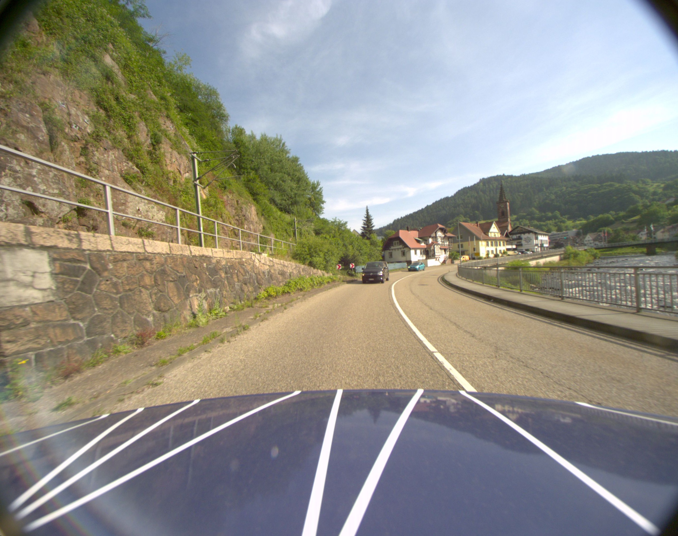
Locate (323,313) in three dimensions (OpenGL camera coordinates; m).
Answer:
(-0.60, -1.57, -8.74)

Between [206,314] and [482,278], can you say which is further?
[482,278]

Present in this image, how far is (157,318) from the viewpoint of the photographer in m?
5.14

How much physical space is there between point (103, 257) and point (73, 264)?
1.73ft

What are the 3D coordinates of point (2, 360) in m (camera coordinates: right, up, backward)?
(-3.92, -1.05, -2.77)

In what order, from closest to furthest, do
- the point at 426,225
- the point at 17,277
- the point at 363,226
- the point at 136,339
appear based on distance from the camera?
the point at 17,277 → the point at 136,339 → the point at 363,226 → the point at 426,225

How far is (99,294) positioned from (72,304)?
1.52ft

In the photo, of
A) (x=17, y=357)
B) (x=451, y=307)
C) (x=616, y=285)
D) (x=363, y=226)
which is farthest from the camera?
(x=363, y=226)

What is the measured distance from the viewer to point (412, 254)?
2271 inches

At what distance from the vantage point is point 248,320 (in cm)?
731

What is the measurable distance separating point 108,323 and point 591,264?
104 meters

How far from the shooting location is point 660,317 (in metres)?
5.62

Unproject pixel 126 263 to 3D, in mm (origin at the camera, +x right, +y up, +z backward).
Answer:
(-4324, 145, -4812)

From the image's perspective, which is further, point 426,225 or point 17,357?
point 426,225

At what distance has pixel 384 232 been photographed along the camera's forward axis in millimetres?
74814

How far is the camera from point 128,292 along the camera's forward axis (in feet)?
15.4

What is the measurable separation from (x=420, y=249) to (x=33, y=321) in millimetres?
61685

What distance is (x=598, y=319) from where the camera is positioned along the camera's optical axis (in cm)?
636

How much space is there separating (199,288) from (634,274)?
11642 millimetres

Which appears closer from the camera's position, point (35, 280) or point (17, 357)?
point (17, 357)

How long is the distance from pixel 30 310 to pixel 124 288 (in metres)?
1.43

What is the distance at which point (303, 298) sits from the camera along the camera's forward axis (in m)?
11.7

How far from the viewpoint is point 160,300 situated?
539 cm
